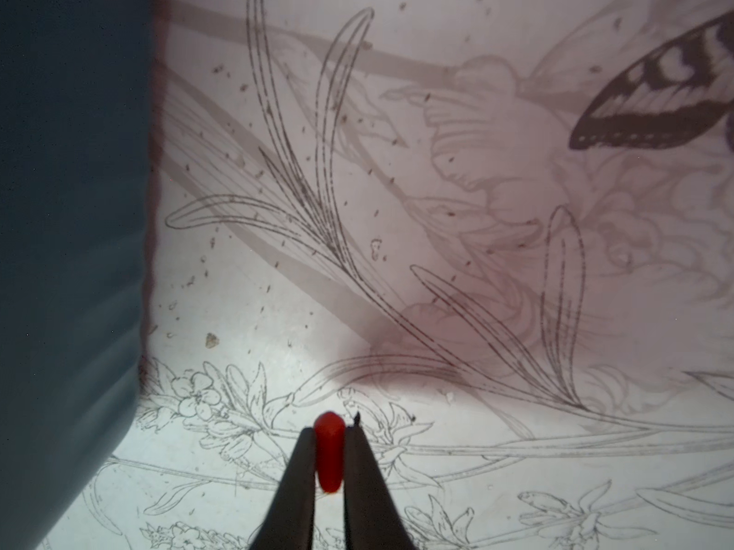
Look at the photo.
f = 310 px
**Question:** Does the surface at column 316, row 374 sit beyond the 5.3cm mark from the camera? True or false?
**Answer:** True.

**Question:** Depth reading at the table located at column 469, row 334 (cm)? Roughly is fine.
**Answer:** Around 10cm.

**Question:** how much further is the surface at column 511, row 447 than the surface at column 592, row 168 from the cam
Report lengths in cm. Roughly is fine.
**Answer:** Around 3cm.

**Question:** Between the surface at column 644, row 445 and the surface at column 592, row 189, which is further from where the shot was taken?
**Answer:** The surface at column 644, row 445.

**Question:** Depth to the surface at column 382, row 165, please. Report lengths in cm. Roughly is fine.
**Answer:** Around 9cm.

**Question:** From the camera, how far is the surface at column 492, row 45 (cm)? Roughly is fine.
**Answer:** Around 8cm.

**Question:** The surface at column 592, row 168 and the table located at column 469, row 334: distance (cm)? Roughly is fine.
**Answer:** Around 5cm.

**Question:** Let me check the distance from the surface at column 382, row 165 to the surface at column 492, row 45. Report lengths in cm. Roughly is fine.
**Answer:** Around 4cm.

